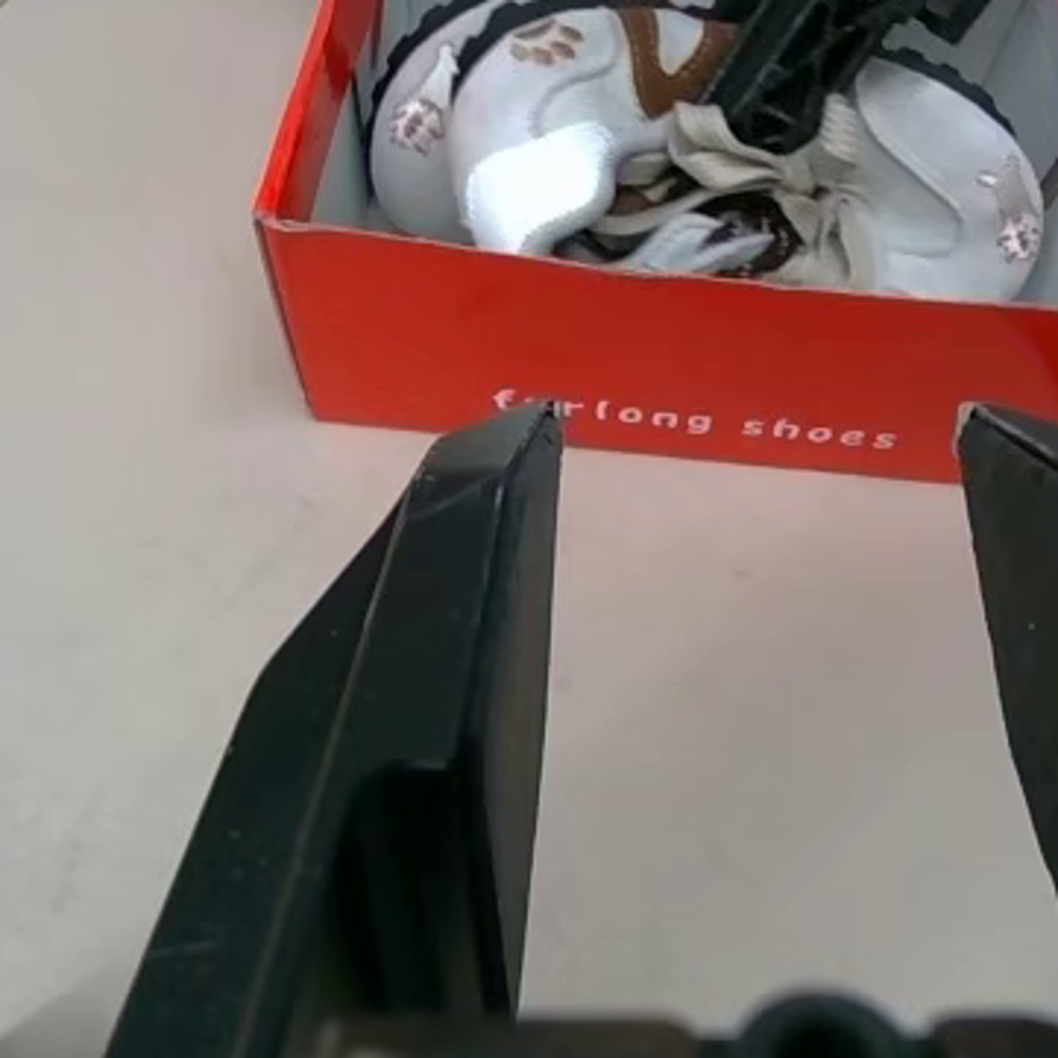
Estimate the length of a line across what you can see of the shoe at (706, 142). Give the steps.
Actual size ≈ 14.6 cm
Endpoints: (453, 114), (1035, 180)
Apparent size = √((1035 − 453)² + (180 − 114)²) = 586 px
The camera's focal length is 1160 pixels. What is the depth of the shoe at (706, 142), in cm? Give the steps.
Depth = focal length × actual size ÷ apparent size = 1160 × 14.6 ÷ 586 = 28.9 cm
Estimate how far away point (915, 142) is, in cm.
28.2
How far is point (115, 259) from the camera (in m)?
0.317
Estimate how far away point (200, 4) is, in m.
0.378
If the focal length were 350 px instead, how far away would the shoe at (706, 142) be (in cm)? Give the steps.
Depth = focal length × actual size ÷ apparent size = 350 × 14.6 ÷ 586 = 8.7 cm
